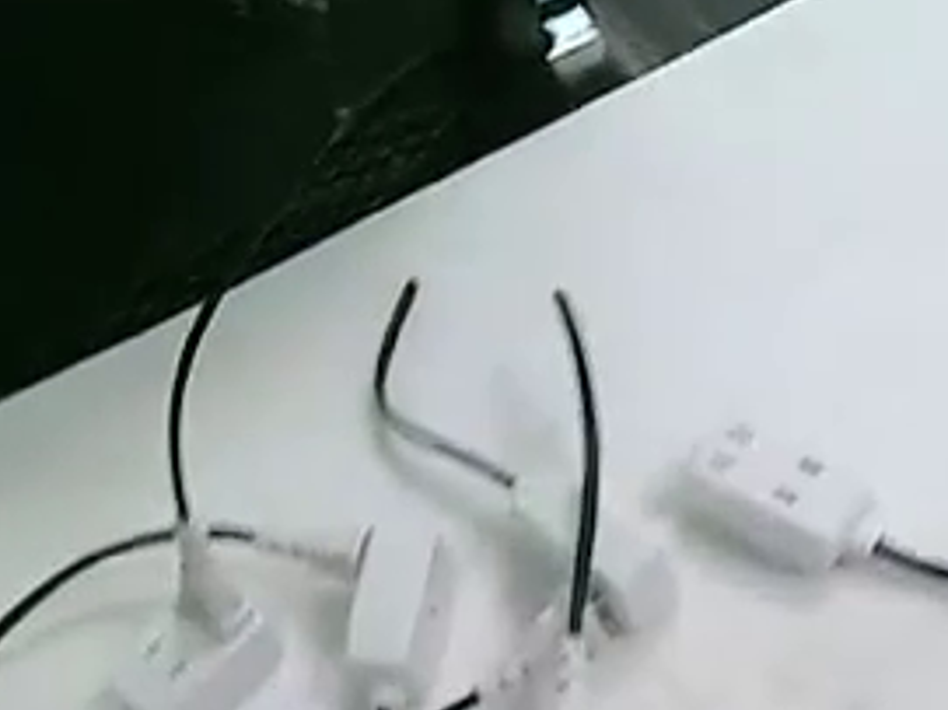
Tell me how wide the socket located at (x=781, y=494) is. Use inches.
I'd say 1.3 in.
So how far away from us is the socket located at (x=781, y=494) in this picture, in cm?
Depth: 43.1 cm.
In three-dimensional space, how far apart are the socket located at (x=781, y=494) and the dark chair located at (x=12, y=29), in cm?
Around 36.6 cm.
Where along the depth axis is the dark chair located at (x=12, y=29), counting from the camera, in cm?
The depth is 61.9 cm.
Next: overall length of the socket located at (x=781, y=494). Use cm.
I'd say 5.6 cm.
